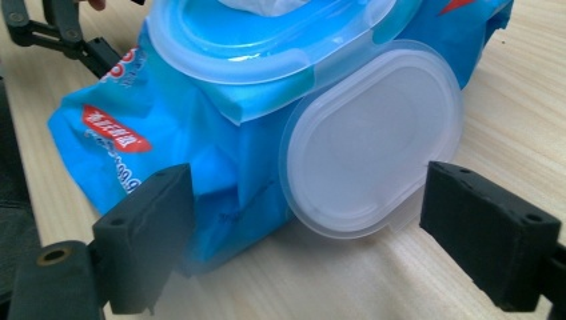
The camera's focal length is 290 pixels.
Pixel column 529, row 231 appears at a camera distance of 6.0 centimeters.
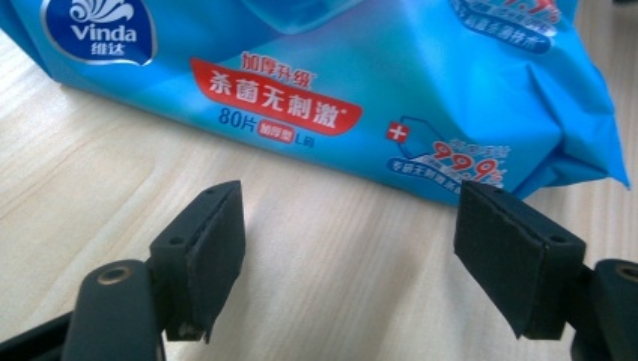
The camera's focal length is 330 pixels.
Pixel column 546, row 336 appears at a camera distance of 6.4 centimeters.
